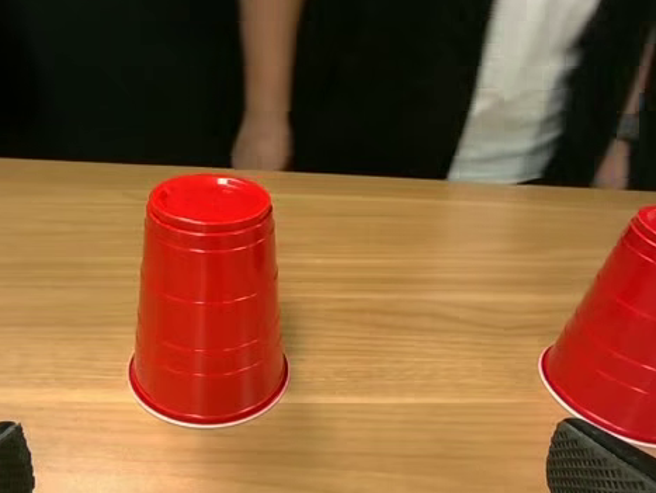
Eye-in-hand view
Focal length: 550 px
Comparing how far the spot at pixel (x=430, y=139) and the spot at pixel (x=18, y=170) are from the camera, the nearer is the spot at pixel (x=18, y=170).
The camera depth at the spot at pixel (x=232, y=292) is 10.4 in.
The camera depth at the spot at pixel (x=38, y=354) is 12.4 in.
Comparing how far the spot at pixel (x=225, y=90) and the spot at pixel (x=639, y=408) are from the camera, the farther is the spot at pixel (x=225, y=90).
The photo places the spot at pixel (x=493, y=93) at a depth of 25.4 in.
